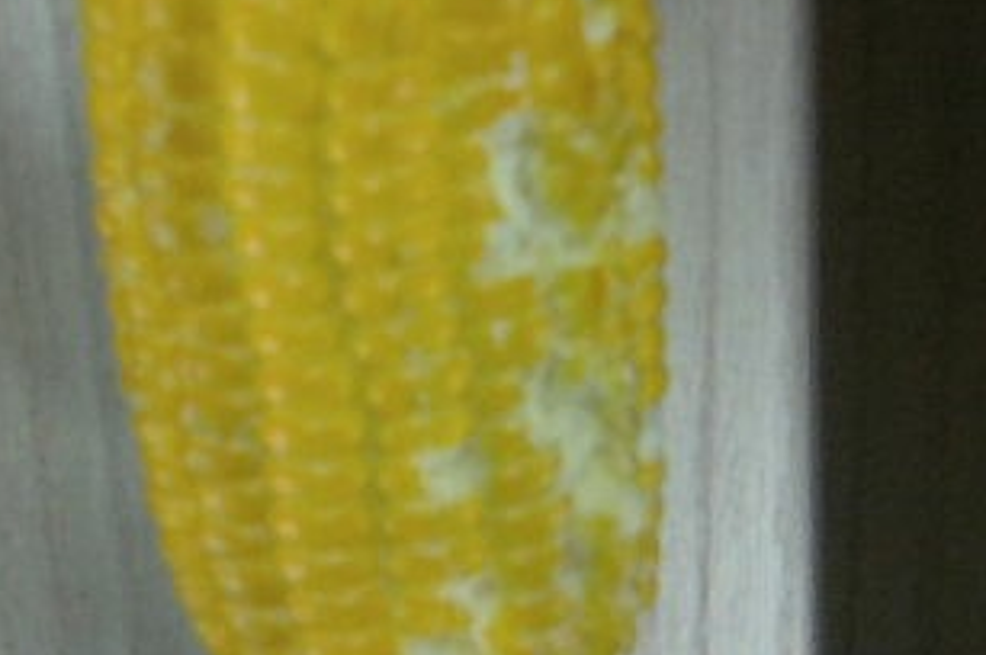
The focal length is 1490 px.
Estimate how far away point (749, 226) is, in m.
0.232
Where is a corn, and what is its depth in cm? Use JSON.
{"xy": [374, 27], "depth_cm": 11.5}
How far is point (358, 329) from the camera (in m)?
0.120
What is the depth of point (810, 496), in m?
0.243
